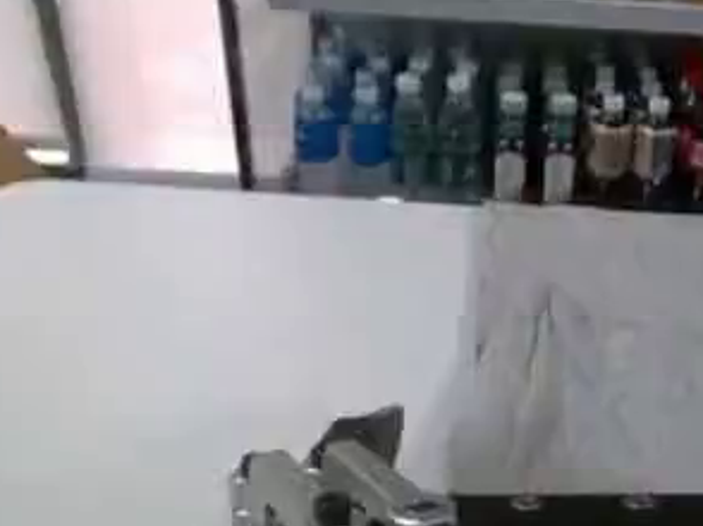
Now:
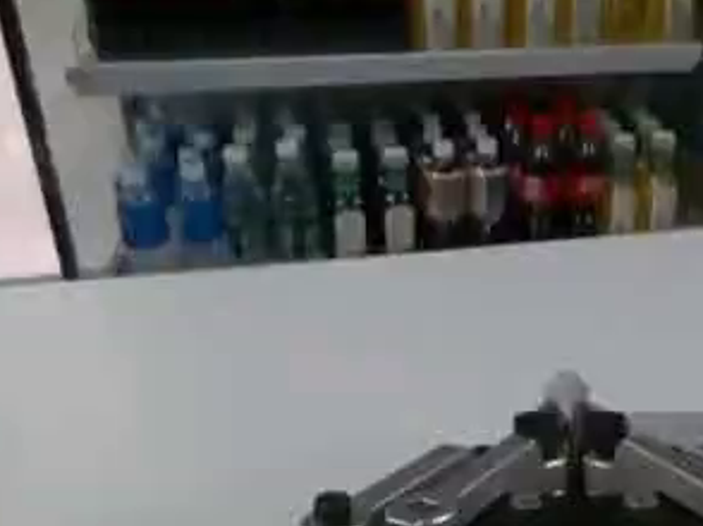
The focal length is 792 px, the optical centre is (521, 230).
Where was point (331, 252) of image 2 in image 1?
[488, 192]
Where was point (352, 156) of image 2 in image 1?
[521, 98]
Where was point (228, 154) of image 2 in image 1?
[401, 81]
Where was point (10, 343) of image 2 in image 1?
[164, 246]
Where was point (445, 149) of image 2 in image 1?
[615, 102]
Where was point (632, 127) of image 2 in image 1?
out of view
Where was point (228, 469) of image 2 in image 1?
[342, 415]
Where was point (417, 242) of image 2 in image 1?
[574, 195]
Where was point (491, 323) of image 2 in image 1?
[637, 304]
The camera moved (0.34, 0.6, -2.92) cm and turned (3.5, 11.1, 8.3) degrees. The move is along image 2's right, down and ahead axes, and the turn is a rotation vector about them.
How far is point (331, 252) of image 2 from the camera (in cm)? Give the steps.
Same point in image 1: (488, 192)
Lens distortion: small
With the camera's turn undone = (488, 192) rotated by (-3.5, -11.1, -8.3) degrees = (330, 257)
Disparity in y = 257 - 252 = 5 px, too small to triangulate
Depth ≈ 122.0 cm
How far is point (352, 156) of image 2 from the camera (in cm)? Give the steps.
Same point in image 1: (521, 98)
Lens distortion: small
With the camera's turn undone = (521, 98) rotated by (-3.5, -11.1, -8.3) degrees = (351, 158)
Disparity in y = 158 - 156 = 2 px, too small to triangulate
Depth ≈ 116.3 cm
